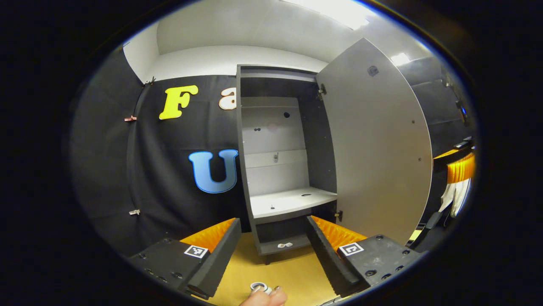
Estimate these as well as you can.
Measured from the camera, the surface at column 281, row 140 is 728 mm away.
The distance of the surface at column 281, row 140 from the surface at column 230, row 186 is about 446 mm.
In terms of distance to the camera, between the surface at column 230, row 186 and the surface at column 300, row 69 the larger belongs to the surface at column 230, row 186.
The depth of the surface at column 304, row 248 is 500 mm.
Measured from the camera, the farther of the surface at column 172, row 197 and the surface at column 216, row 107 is the surface at column 216, row 107.
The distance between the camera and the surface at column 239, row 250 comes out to 531 mm.
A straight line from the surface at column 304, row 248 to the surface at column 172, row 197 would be 840 mm long.
